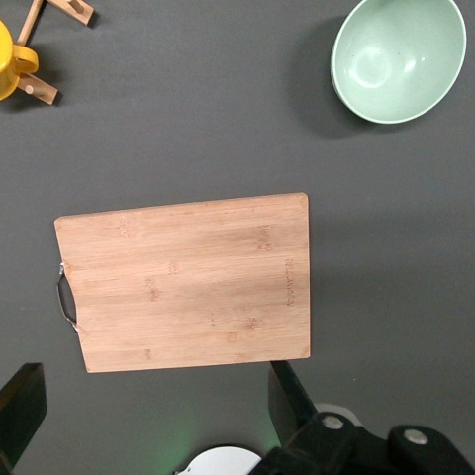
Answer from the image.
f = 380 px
[request] Could you tell me whether the board would fit into a gap 0.18 m wide?
(A) Yes
(B) No
[reply] (B)
[request] Please estimate how far the green bowl at [399, 56] lies from the board at [184, 282].
(A) 0.559 m
(B) 0.373 m
(C) 0.838 m
(D) 0.249 m
[reply] (B)
